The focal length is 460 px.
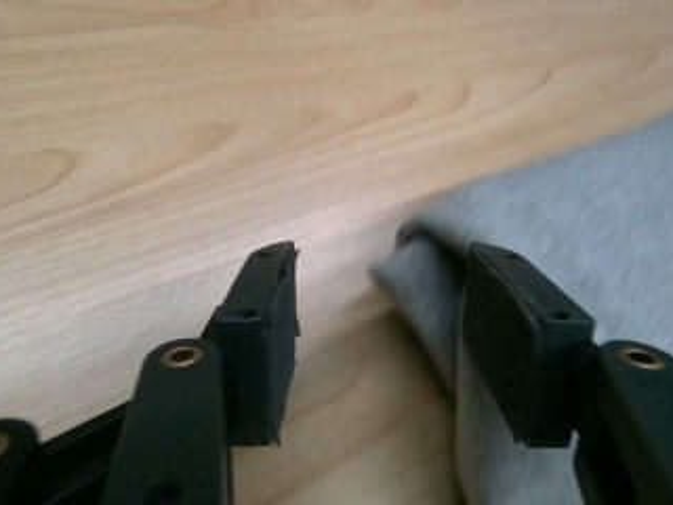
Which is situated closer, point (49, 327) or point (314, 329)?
point (49, 327)

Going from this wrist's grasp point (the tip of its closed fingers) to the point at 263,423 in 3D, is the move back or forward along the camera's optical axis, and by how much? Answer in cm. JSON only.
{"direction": "back", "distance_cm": 3.7}

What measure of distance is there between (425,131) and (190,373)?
15.4cm

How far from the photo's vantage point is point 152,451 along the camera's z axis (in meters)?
0.05

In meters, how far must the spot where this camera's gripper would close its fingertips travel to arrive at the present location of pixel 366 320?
0.03

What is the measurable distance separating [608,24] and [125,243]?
0.32 metres

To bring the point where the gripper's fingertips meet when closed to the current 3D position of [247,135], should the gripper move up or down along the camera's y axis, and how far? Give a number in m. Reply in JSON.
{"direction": "up", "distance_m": 0.048}

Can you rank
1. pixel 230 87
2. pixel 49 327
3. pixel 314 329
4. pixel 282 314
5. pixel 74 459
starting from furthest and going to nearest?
pixel 230 87, pixel 314 329, pixel 49 327, pixel 282 314, pixel 74 459

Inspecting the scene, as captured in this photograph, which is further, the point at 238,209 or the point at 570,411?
the point at 238,209

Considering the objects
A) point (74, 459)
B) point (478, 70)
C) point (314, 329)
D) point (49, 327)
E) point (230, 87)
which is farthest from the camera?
point (478, 70)

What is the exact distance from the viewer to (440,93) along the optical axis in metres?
0.20

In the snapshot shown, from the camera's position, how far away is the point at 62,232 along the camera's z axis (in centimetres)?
12.4

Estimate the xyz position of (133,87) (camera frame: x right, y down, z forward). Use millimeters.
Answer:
(-68, -56, 153)

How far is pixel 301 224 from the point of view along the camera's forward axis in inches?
5.88

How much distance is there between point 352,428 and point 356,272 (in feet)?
0.16

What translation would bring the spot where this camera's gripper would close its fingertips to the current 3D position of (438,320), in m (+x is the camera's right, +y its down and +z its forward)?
(0.017, 0.010, 0.004)

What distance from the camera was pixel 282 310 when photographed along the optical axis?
8.5 cm

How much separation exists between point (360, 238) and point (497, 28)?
16.9cm

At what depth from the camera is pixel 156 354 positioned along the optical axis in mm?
68

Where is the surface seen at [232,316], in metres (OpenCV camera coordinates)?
(-0.017, 0.010, 0.073)

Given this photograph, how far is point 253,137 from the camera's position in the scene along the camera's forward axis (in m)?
0.16

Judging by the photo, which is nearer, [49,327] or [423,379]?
[49,327]

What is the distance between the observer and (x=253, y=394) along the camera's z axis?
0.246 ft

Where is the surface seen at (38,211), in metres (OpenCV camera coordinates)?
(-0.082, -0.011, 0.124)

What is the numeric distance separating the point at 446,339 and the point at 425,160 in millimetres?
88

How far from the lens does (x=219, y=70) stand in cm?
16.9

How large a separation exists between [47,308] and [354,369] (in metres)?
0.08
